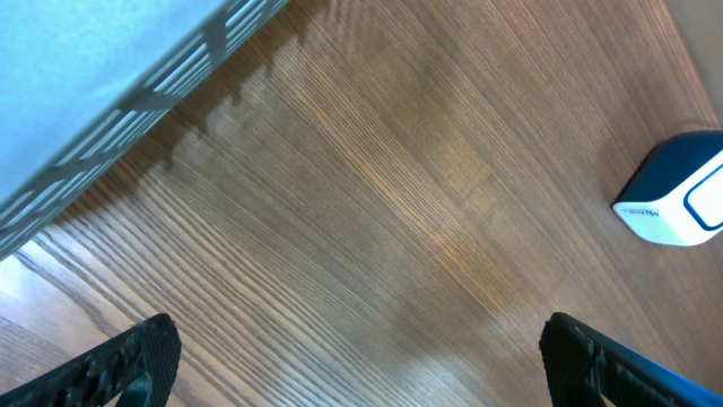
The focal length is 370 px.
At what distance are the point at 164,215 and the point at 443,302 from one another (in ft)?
0.908

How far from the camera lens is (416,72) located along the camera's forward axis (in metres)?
0.336

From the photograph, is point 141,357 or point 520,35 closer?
point 141,357

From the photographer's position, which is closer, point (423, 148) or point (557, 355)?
point (557, 355)

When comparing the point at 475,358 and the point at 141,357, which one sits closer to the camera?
the point at 141,357

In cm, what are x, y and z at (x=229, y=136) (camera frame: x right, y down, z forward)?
(-10.9, -5.6, 30.0)

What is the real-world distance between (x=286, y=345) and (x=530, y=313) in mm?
276

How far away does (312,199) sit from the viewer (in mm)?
327

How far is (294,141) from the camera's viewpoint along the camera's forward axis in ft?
1.034

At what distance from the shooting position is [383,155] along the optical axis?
0.339 metres

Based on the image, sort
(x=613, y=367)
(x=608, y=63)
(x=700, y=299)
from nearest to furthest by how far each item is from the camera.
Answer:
(x=613, y=367) → (x=608, y=63) → (x=700, y=299)

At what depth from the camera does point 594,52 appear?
38.9 cm

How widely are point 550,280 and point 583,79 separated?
0.739 feet

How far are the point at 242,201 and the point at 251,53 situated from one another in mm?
121

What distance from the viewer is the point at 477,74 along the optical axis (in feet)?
1.160

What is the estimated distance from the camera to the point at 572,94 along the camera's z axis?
0.389 meters

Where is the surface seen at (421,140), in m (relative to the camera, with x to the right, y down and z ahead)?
(0.055, -0.060, 0.348)

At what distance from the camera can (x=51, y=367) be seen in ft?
0.952

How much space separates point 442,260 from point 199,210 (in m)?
0.234

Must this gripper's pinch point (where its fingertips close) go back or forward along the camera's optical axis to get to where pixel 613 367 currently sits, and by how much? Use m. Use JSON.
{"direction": "back", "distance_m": 0.026}

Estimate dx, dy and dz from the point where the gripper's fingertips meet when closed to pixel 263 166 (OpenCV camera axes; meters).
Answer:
(-0.083, -0.066, 0.216)

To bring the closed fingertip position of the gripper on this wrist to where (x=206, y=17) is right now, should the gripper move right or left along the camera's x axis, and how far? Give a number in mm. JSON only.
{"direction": "left", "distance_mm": 52}

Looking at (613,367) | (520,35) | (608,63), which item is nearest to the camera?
(613,367)

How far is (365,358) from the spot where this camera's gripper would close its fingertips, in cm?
29.9

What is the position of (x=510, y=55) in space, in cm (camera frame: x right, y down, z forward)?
(14.5, -14.7, 36.0)

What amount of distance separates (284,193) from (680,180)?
396mm

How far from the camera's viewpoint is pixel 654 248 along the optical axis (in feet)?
1.523
